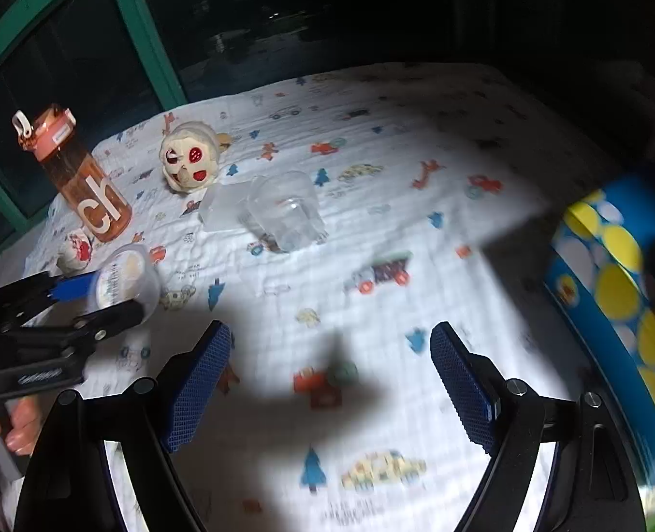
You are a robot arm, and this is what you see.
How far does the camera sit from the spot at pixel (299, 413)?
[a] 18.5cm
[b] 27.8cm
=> a
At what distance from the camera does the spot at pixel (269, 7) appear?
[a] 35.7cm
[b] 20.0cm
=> a
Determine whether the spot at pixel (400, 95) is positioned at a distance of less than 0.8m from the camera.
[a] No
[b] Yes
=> b
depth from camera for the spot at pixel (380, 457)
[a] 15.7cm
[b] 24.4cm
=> a
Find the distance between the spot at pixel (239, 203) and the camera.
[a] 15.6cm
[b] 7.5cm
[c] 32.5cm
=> c
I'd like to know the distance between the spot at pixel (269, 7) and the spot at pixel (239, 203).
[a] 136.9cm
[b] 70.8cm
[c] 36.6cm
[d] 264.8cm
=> c
